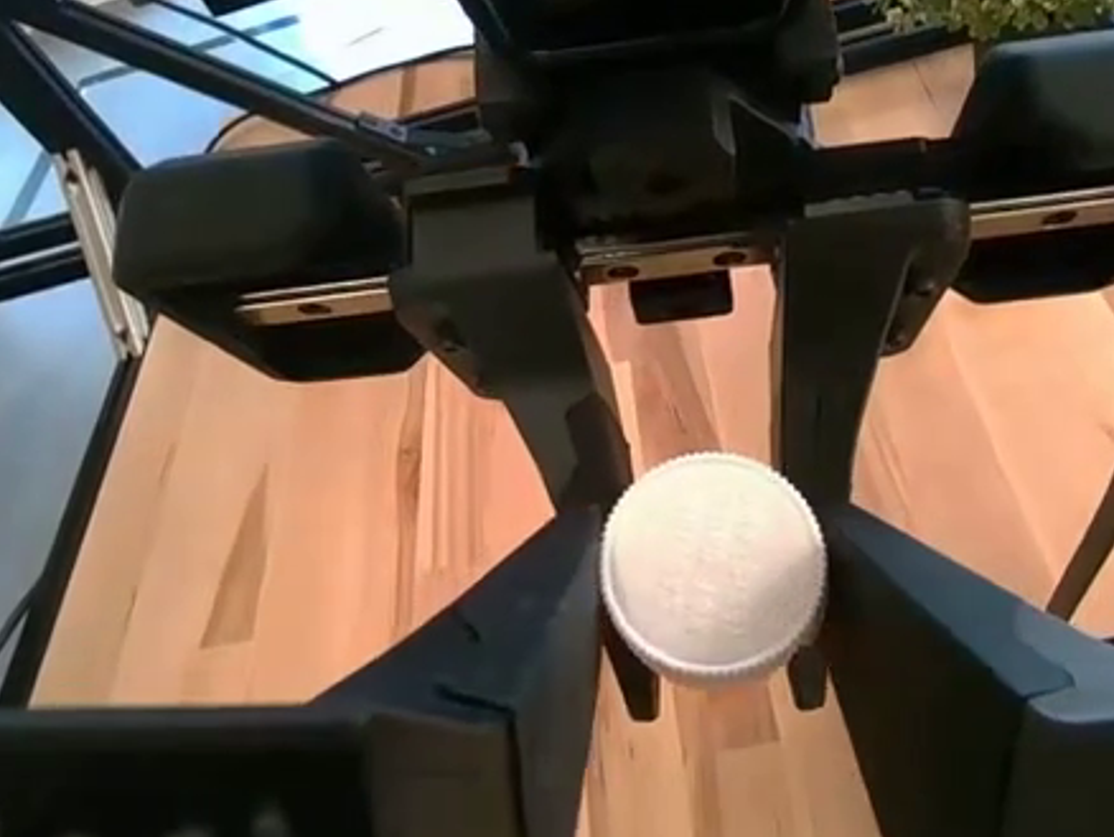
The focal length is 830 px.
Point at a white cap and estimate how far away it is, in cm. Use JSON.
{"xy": [713, 540], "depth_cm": 9.8}
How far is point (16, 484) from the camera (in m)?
1.688
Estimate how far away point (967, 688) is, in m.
0.068
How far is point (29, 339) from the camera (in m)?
1.962
